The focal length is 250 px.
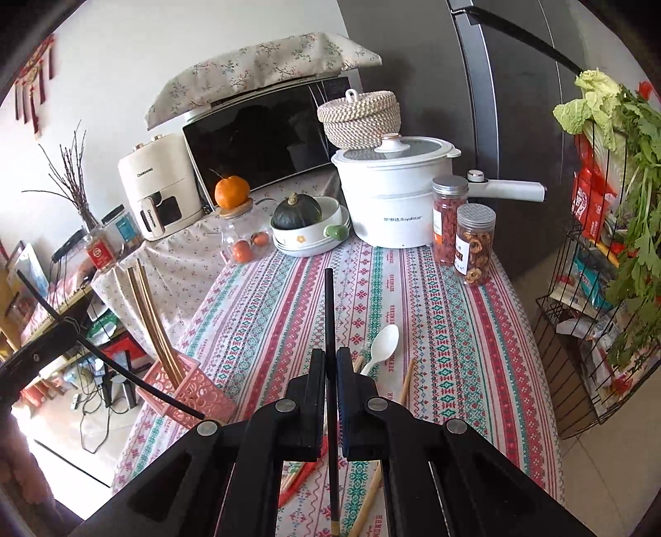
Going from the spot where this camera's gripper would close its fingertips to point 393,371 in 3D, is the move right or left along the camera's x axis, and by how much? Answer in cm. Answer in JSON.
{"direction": "right", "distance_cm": 7.4}

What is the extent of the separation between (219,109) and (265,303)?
0.481 m

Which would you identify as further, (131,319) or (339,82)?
(131,319)

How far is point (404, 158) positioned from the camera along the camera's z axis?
340 mm

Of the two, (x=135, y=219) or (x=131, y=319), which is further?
(x=131, y=319)

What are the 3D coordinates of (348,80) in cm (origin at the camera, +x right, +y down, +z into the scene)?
(4.1, -55.2, 50.0)

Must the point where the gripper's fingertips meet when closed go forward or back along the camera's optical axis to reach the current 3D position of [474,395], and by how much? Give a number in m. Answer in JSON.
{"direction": "forward", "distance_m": 0.109}

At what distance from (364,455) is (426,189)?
0.398 metres

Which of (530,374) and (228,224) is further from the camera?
(228,224)

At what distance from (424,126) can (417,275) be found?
49.1cm

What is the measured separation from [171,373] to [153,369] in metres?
0.026

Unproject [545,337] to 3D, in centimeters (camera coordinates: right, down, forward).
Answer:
(44.5, 9.7, 38.5)

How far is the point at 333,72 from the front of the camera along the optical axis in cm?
46.5

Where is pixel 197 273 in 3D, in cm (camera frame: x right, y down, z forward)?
(-42.3, -5.3, 71.9)

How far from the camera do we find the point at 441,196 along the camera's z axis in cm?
33.9

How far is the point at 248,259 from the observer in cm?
56.1

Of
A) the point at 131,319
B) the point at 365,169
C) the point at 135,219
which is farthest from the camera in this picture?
the point at 131,319

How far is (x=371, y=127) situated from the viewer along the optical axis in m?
0.395

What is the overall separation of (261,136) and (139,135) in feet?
1.821

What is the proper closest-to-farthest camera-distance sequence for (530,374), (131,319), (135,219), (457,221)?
(530,374) → (457,221) → (135,219) → (131,319)

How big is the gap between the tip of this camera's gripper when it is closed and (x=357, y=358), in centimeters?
19.6

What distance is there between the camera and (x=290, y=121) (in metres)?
0.537

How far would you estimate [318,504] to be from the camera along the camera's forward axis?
0.188 meters

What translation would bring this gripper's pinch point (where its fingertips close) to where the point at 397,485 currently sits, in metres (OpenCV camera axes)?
(0.014, 0.009, -0.084)

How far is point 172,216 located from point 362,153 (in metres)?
0.547

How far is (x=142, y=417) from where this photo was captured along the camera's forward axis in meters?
0.295

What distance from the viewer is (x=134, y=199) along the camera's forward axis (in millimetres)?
540
